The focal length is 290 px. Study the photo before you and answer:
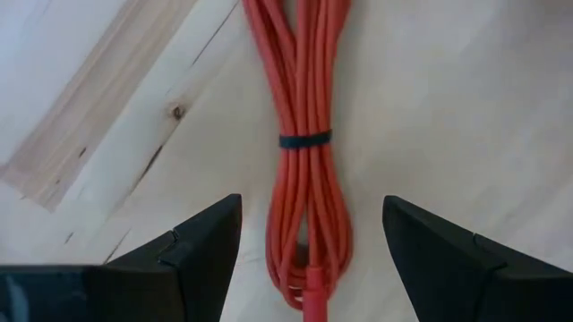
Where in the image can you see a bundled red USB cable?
[304,107]

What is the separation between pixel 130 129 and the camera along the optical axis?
11.8 cm

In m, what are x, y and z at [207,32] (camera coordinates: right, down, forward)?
(-0.031, -0.051, 0.112)

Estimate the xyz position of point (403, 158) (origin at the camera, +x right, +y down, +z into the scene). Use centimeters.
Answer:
(4.8, -0.2, 12.0)

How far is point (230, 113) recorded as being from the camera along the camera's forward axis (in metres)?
0.117

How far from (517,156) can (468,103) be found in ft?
0.105

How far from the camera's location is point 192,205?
0.407ft

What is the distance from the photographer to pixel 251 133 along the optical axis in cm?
11.9

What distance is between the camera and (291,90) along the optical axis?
110 mm

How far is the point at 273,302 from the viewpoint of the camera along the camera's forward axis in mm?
132

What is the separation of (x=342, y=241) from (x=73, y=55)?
131mm

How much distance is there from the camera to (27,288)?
0.034 metres

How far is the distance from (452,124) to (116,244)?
6.00 inches

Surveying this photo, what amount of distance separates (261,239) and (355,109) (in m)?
0.068

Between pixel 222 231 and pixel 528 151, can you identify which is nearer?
pixel 222 231

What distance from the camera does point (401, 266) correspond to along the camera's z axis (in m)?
0.093

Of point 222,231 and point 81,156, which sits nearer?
point 222,231

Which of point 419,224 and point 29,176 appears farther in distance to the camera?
point 29,176
